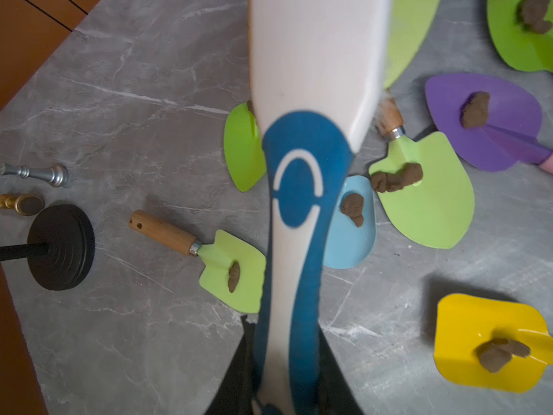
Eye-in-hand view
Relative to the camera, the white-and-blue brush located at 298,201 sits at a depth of 56 mm.
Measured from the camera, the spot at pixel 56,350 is 353 mm away.
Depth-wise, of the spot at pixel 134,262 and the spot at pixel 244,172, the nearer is the spot at pixel 244,172.
